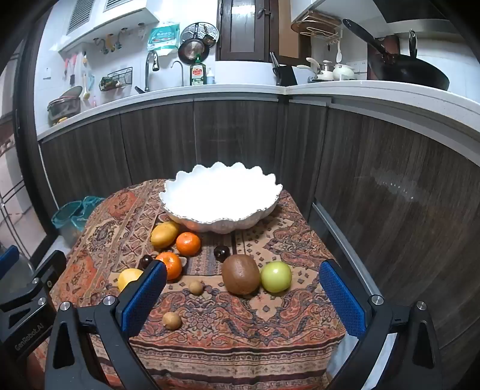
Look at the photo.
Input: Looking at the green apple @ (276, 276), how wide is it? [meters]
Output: 0.046 m
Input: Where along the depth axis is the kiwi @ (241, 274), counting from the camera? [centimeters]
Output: 24.2 cm
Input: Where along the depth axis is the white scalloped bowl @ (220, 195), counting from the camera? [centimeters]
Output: 49.7 cm
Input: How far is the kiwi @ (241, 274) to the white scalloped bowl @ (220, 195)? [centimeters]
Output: 28.9 cm
